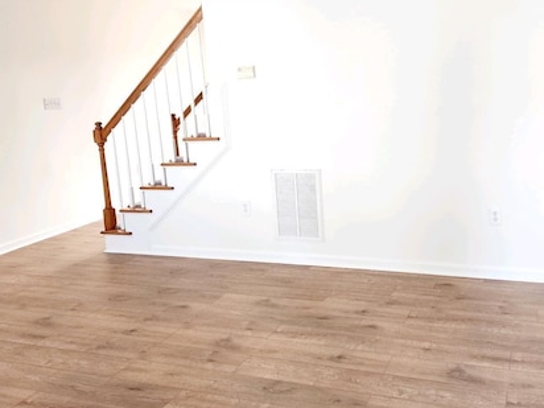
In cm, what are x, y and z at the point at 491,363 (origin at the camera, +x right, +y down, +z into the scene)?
(107, 78, 265)

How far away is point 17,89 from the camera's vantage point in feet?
17.7

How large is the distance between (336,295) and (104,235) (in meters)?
2.48

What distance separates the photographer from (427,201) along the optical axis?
3.84m

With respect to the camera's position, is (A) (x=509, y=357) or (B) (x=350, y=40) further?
(B) (x=350, y=40)

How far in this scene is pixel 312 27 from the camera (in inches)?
157

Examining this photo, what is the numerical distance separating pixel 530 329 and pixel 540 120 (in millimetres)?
1344

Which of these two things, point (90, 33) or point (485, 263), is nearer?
point (485, 263)

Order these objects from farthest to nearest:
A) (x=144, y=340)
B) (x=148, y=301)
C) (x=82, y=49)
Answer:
1. (x=82, y=49)
2. (x=148, y=301)
3. (x=144, y=340)

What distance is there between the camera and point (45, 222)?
19.1 feet

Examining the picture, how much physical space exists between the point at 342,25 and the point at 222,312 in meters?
2.14

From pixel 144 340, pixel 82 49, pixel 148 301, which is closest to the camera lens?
pixel 144 340

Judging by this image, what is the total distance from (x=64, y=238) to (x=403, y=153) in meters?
3.64

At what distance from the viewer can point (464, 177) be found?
3694 mm

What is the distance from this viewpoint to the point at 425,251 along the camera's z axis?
3.93 m

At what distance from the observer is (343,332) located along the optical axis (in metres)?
3.15

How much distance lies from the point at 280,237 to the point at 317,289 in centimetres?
75

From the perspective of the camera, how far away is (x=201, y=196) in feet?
15.5

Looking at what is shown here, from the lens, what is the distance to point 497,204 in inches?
143

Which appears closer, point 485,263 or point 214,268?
point 485,263

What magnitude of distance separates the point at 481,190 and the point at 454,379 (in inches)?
60.9

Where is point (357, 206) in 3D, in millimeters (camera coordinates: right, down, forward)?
(641, 19, 4110)

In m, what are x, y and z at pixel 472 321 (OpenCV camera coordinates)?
(1.15, 0.67, 3.12)
